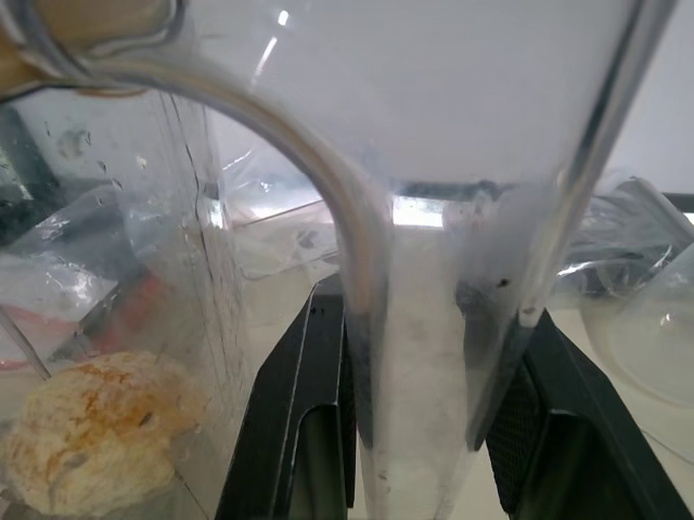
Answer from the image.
[INFO] which nearer point <341, 460> or point <677, 300>: point <341, 460>
[INFO] point <642, 243> distance to camera: 38cm
[INFO] depth at point <650, 229>: 39cm
[INFO] point <279, 389> depth estimate: 6cm
[INFO] camera depth of point <308, 303>: 7cm
